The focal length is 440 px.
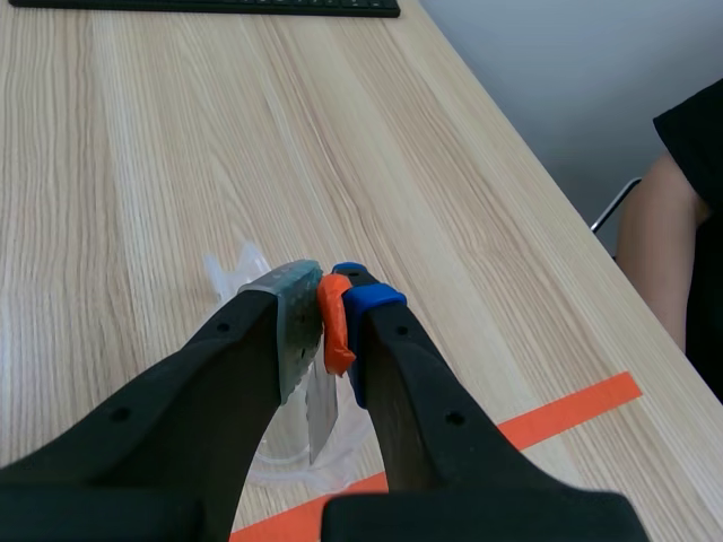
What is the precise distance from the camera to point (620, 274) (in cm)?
39.9

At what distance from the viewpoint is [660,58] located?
61.0cm

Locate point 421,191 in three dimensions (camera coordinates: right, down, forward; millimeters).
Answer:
(48, -70, 402)

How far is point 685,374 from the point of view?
0.35m

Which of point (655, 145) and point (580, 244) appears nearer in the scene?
point (580, 244)

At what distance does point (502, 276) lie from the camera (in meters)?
0.37

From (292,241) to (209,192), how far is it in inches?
3.11

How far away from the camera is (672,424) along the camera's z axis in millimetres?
326

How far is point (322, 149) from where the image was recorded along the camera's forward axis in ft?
1.33

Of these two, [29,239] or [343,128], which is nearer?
[29,239]

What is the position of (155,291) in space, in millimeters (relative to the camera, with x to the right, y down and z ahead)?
(-145, 16, 300)

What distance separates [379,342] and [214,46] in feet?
1.52

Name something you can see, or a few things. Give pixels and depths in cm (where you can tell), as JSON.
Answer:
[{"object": "orange clip", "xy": [336, 321], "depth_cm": 10.7}, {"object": "clear cup", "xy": [348, 443]}]

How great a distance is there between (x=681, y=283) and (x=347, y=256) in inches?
15.98

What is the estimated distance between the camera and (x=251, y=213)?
0.35 m

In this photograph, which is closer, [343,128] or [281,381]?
[281,381]

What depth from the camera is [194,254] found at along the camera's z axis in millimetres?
321

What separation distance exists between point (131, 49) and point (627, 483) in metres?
0.56
